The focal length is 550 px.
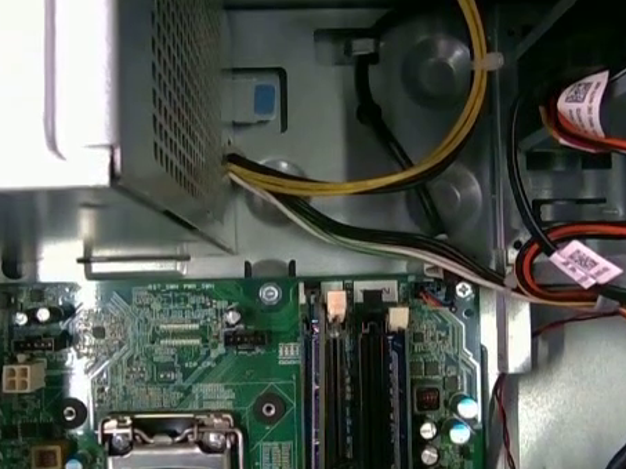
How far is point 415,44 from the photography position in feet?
0.741

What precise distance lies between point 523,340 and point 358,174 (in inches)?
3.56

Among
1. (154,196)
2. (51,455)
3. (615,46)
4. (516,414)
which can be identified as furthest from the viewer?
(516,414)

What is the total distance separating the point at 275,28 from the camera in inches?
8.87

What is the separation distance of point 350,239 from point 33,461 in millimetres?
141

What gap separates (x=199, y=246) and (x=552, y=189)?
13.9 centimetres

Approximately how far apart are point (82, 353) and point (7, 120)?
0.154 meters

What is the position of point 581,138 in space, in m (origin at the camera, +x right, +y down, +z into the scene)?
(0.074, -0.026, 0.158)

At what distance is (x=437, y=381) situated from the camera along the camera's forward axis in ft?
0.663

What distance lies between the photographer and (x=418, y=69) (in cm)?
22.5

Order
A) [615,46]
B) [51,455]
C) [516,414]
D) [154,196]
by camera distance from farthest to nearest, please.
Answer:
[516,414], [51,455], [615,46], [154,196]

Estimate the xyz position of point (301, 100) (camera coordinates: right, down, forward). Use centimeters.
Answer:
(-0.5, -5.3, 22.3)

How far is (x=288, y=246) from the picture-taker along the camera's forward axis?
0.705 feet

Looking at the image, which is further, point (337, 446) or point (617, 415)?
point (617, 415)

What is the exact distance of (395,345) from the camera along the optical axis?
0.629 ft

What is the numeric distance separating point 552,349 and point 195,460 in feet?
0.481

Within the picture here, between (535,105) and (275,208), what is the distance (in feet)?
0.324

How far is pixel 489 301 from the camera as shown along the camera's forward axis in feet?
0.703

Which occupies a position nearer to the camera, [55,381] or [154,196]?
[154,196]

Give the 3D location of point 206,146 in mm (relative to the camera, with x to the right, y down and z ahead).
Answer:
(-28, -23, 145)

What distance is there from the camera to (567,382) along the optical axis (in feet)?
0.725

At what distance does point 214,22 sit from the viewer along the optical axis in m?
0.172

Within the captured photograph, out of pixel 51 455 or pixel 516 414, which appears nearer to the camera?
pixel 51 455
